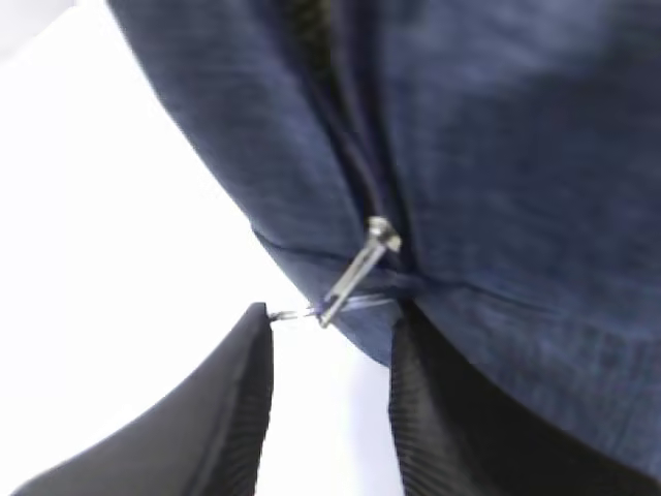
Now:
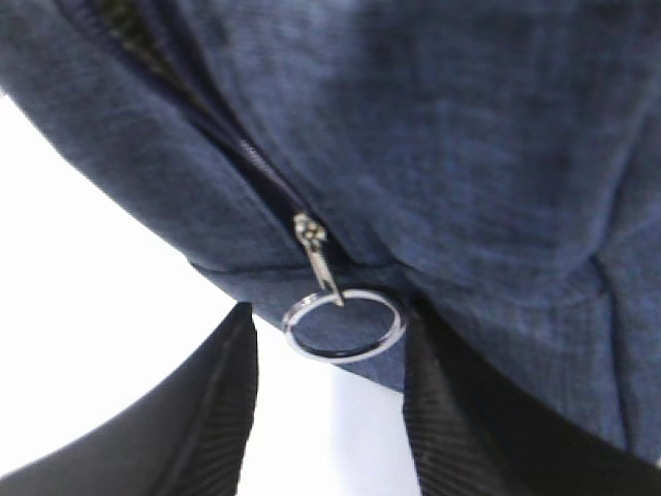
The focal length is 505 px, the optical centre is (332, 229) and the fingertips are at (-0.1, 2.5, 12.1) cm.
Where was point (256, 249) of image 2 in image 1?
[324, 235]
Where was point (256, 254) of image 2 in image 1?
[322, 240]
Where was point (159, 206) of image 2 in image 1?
[241, 171]
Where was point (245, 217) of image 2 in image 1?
[323, 201]
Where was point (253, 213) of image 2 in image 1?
[333, 199]
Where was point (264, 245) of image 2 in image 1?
[334, 233]
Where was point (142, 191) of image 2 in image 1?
[229, 153]
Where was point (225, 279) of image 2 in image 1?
[283, 255]
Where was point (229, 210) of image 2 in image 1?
[309, 190]
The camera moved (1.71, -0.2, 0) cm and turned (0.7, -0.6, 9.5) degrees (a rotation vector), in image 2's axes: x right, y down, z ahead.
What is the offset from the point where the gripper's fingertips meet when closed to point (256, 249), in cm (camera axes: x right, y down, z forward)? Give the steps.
Same point in image 1: (324, 235)
Lens distortion: small
Corrected for the turn = (324, 235) rotated by (-0.7, 0.6, -9.5) degrees = (331, 242)
Parallax in x = 331 - 256 = 75 px
Pixels from centre = 331 - 332 = -1 px
Depth = (focal length * move right - pixels from centre * move ahead) / parallax = (505 * 1.71 - (-1) * 0) / 75 = (863.55 - 0) / 75 = 863.55 / 75 = 11.5 cm
Right of the camera = (x - centre x) * depth / focal length = (256 - 332) * 11.5 / 505 = -1.7 cm
Down from the camera = (y - centre y) * depth / focal length = (249 - 229) * 11.5 / 505 = 0.5 cm
From the fingertips = (right, down, depth) - fingertips = (-1.7, 0.5, 11.5) - (-0.1, 2.5, 12.1) = (-1.6, -2.0, -0.6) cm
Between the fingers? no
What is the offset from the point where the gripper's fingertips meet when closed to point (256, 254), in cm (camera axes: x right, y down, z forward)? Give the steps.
Same point in image 1: (322, 240)
Lens distortion: small
Corrected for the turn = (322, 240) rotated by (-0.7, 0.6, -9.5) degrees = (330, 247)
Parallax in x = 330 - 256 = 74 px
Pixels from centre = 330 - 332 = -2 px
Depth = (focal length * move right - pixels from centre * move ahead) / parallax = (505 * 1.71 - (-2) * 0) / 74 = (863.55 - 0) / 74 = 863.55 / 74 = 11.7 cm
Right of the camera = (x - centre x) * depth / focal length = (256 - 332) * 11.7 / 505 = -1.8 cm
Down from the camera = (y - centre y) * depth / focal length = (254 - 229) * 11.7 / 505 = 0.6 cm
From the fingertips = (right, down, depth) - fingertips = (-1.8, 0.6, 11.7) - (-0.1, 2.5, 12.1) = (-1.7, -1.9, -0.4) cm
Between the fingers? no
